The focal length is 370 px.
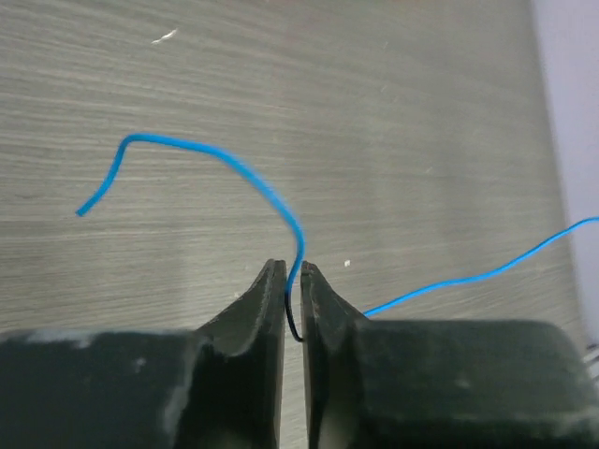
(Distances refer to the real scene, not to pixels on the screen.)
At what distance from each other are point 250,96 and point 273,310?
255mm

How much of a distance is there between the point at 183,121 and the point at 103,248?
0.357 ft

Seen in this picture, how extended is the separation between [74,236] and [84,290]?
1.34 inches

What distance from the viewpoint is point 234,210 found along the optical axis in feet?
0.94

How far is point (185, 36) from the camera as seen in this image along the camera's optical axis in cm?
28.4

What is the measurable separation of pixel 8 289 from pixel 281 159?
0.21 meters

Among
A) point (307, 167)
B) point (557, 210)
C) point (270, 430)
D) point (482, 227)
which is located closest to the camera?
point (270, 430)

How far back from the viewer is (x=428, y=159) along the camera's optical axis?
1.425 feet

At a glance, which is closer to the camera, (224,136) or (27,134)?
(27,134)

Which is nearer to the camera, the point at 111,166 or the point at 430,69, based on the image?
the point at 111,166

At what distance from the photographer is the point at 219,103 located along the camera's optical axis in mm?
293

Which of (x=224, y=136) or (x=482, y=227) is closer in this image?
(x=224, y=136)

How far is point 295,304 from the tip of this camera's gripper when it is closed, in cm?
16.4

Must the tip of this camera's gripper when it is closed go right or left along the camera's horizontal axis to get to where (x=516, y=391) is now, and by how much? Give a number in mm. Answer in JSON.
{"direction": "right", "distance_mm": 22}

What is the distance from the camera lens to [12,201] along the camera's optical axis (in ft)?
0.69

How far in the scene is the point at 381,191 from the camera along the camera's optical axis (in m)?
0.38

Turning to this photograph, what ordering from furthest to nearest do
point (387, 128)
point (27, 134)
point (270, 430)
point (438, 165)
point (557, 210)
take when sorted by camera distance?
point (557, 210), point (438, 165), point (387, 128), point (27, 134), point (270, 430)

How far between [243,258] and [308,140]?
12.7 cm

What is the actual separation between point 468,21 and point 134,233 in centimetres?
55.3

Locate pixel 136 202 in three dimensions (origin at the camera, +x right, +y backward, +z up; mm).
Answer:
(-111, -248, 16)

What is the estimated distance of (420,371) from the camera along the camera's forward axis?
0.03 meters

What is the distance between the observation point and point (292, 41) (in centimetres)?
34.3

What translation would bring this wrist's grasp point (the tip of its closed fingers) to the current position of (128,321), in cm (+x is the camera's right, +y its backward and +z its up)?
(-10.7, -8.6, -4.3)

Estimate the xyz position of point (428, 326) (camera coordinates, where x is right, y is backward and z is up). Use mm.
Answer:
(12, -35, -10)

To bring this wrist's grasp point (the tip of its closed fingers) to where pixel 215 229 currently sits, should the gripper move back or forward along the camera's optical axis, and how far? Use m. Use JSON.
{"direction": "forward", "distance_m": 0.127}

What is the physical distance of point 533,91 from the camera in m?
0.63

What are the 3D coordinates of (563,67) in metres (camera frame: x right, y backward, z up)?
(0.483, -0.666, 0.291)
